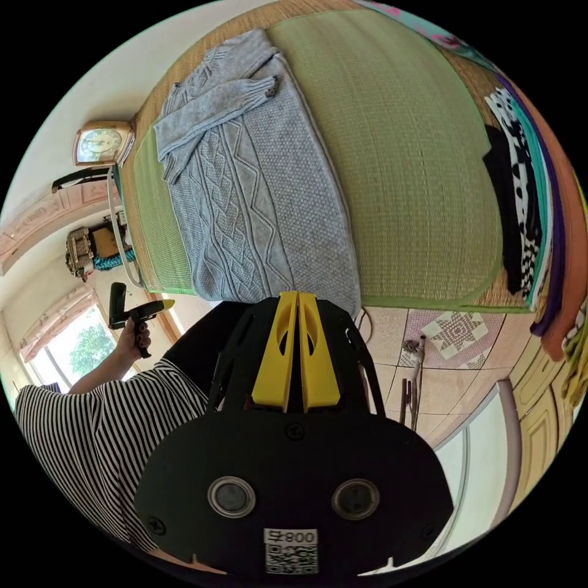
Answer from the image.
How far does the spot at x=199, y=340 sit from the spot at x=389, y=235, in inches? Just the number. 17.0
Find the distance between the spot at x=154, y=347 and the camera. (Unit: inches) Just the number. 91.0
Is the spot at x=327, y=220 nearer to the camera than the spot at x=216, y=272, or the other way round? spot at x=327, y=220
How far away does the spot at x=237, y=291 sit from the point where this was shot, in inches? Just the number. 15.2
